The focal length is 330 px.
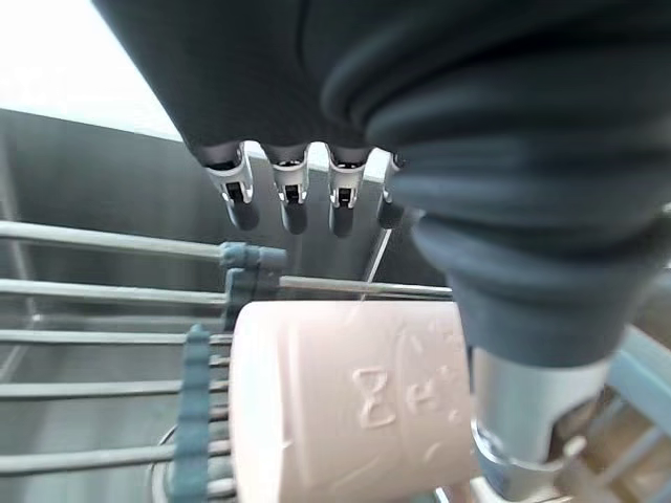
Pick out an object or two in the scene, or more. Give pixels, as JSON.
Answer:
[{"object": "cup", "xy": [346, 409]}]

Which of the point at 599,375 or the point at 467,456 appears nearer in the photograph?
the point at 599,375

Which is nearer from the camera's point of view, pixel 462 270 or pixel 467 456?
pixel 462 270

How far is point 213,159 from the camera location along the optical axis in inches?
4.88

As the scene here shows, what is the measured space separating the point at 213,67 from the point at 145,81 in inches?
0.67

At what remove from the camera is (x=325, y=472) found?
8.8 cm

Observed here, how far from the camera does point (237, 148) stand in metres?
0.130

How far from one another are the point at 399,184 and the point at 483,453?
6.6cm

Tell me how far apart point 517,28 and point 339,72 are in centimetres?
3.0

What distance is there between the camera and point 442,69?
5.2 centimetres

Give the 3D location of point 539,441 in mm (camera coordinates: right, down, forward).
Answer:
(41, 36, 69)

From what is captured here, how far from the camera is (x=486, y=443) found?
3.02 inches

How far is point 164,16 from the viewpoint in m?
0.056

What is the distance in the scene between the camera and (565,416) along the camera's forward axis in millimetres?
66

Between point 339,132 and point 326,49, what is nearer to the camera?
point 326,49

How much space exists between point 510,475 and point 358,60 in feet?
0.300

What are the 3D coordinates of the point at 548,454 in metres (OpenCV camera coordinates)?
(0.044, 0.040, 0.071)

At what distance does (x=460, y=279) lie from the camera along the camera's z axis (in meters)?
0.064
